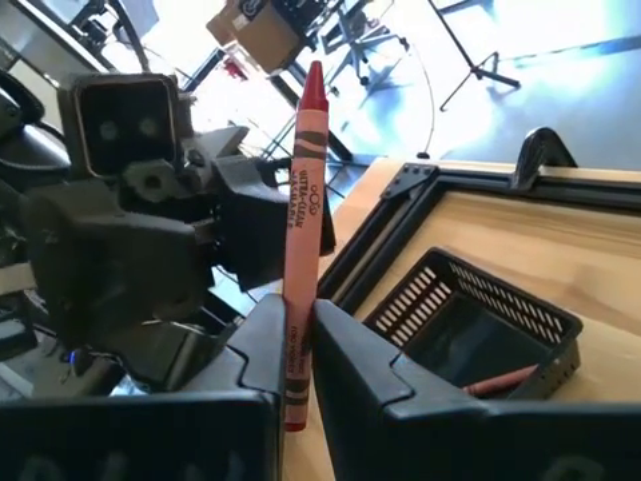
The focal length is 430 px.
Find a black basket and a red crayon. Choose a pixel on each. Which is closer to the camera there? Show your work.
Black basket: at (470, 326), depth ≈ 38.8 cm
Red crayon: at (310, 127), depth ≈ 9.4 cm
Depths: 9.4 < 38.8
Closer to the camera: red crayon
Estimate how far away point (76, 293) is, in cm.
15.5
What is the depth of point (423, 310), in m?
0.419
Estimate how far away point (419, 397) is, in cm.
6.0
